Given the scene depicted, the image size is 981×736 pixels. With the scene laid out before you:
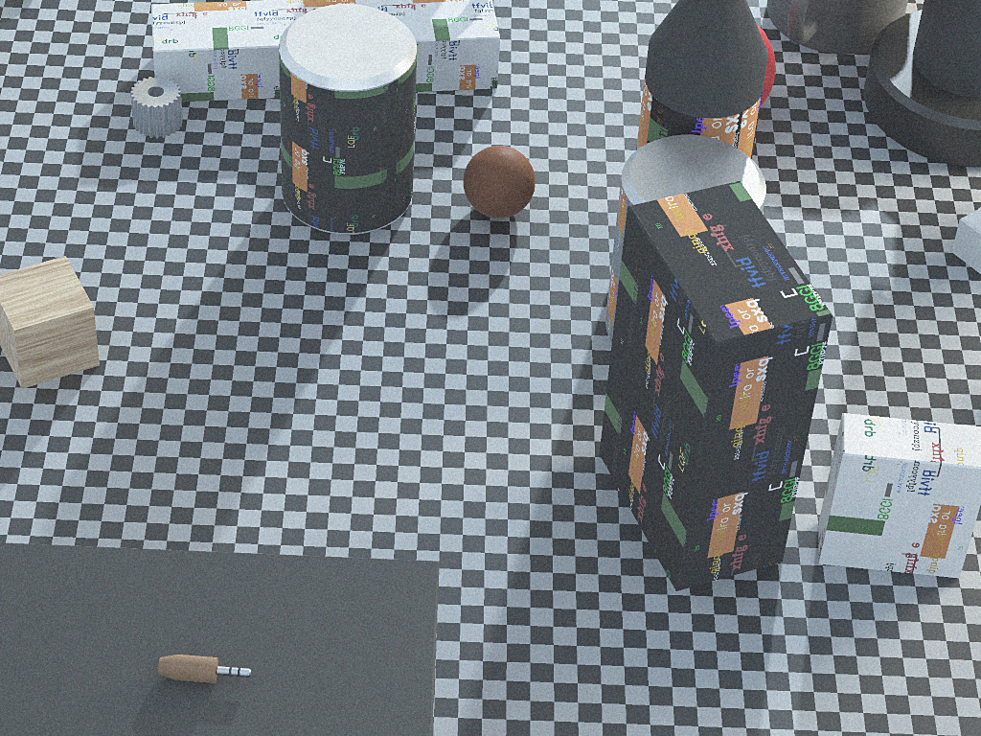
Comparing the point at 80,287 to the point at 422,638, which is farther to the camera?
the point at 80,287

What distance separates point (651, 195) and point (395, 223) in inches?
7.67

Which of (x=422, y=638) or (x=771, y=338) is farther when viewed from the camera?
(x=771, y=338)

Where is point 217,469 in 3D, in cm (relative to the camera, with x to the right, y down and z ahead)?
(-13.8, 5.1, 120.7)

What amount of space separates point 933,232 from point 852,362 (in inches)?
4.80

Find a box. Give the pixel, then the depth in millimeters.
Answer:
(711, 382), 1061 millimeters

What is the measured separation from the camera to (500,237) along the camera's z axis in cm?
133.9

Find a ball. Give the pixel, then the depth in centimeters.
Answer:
(499, 181), 132.1 centimeters

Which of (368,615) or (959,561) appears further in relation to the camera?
(959,561)

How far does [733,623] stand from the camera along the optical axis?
45.34 inches

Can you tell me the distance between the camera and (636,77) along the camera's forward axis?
1.446m

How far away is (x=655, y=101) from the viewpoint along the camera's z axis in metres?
1.246

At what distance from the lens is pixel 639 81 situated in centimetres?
144.3

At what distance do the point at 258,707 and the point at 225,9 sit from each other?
57.7 cm

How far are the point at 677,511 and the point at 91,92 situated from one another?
1.593ft

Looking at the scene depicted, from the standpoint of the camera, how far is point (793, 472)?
1.131 meters

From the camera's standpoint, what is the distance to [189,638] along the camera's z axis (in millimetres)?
978

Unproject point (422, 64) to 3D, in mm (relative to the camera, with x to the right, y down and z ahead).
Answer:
(-40, -179, 1412)

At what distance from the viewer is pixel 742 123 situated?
124.7 centimetres
